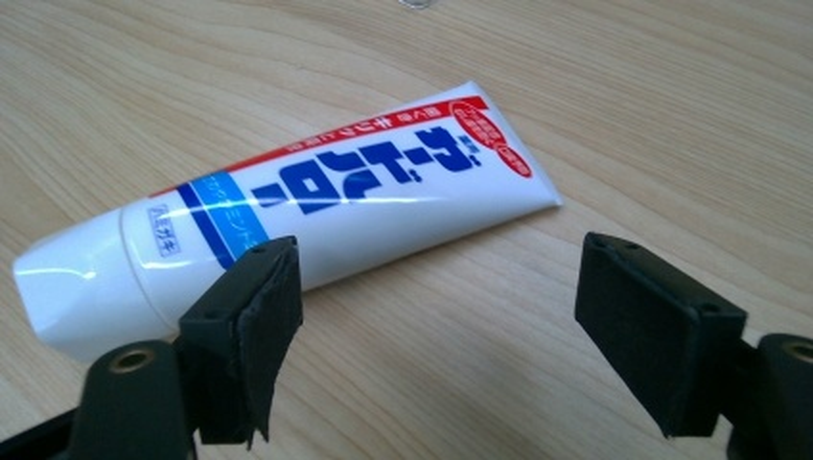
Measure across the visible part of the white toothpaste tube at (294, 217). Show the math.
Real size ~ 15.9 cm
Edges: (27, 309), (519, 141)
Size in pixels = sqrt((519 - 27)**2 + (309 - 141)**2) = 520 px
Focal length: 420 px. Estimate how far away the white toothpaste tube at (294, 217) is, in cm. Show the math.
Distance = focal length * real size / size in pixels = 420 * 15.9 / 520 = 12.8 cm
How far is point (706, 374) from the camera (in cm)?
6.6
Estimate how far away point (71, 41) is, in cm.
19.5
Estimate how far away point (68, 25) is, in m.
0.200
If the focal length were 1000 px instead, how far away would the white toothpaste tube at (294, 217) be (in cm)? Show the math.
Distance = focal length * real size / size in pixels = 1000 * 15.9 / 520 = 30.6 cm
